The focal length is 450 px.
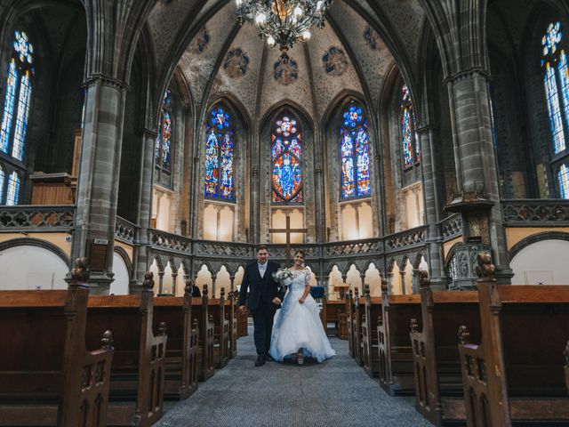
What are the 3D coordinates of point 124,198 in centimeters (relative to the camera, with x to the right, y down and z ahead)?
(-631, -58, 1770)

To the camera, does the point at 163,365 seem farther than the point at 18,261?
No

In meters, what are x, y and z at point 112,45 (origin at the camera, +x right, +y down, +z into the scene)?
(-5.21, -5.07, 13.56)

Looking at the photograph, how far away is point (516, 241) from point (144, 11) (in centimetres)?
1318

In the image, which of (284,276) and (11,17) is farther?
(11,17)

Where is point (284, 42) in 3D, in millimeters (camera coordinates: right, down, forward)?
(-12, -4663, 12203)

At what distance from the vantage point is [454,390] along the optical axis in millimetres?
4547

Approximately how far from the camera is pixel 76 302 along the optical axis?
2871 mm

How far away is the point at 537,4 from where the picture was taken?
17.1 m

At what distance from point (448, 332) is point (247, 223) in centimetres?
1900

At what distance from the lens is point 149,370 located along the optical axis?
4.14 meters

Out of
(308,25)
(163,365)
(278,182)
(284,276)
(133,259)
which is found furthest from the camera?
(278,182)

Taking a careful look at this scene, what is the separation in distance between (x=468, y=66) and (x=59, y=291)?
12932 mm

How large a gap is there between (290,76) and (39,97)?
12.3 metres

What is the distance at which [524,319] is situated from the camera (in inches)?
139

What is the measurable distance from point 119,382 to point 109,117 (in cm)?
1021

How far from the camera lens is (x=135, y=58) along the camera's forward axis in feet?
59.6

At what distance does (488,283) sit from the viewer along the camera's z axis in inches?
121

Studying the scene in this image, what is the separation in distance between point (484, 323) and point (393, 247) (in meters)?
17.6

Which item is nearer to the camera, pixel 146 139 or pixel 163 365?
pixel 163 365

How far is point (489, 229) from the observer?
11961 millimetres

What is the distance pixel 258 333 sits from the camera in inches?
304

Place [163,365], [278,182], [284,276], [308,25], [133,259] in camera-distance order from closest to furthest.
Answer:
[163,365] < [284,276] < [308,25] < [133,259] < [278,182]
